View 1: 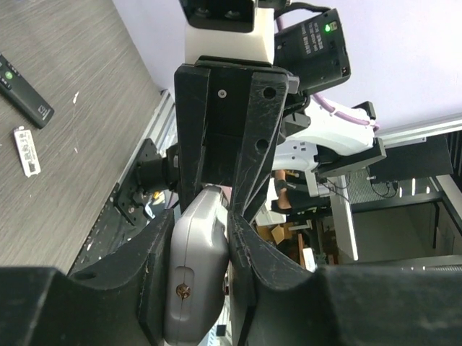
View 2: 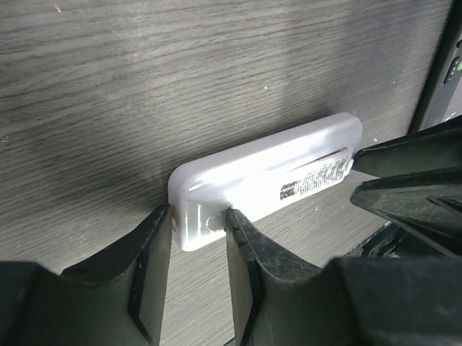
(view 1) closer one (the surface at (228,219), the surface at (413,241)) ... the surface at (228,219)
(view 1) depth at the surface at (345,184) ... 1033 millimeters
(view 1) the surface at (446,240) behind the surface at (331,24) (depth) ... 4169 millimeters
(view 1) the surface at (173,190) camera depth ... 569 millimeters
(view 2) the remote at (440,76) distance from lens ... 267 millimeters
